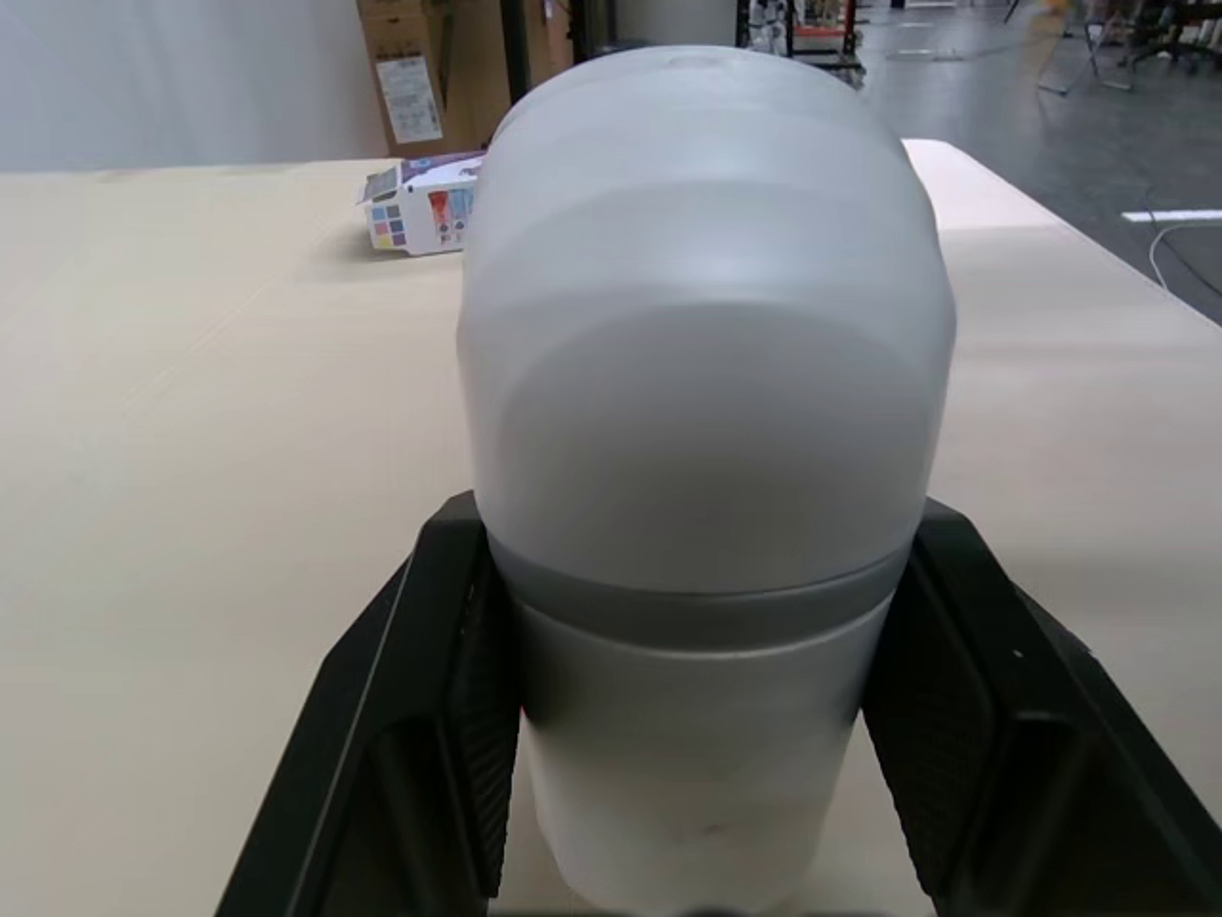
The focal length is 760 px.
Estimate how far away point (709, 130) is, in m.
0.067
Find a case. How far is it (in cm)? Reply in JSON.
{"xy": [707, 383], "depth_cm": 5.7}
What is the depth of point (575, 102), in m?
0.074
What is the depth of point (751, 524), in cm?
6.0
